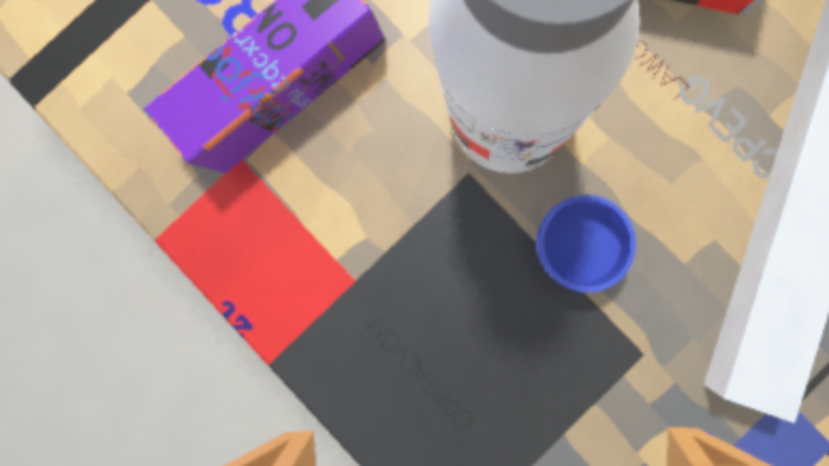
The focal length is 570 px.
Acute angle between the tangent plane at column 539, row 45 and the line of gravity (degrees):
3
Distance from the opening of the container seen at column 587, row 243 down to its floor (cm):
1.2
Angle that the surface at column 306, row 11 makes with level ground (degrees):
0
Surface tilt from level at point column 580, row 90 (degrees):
71
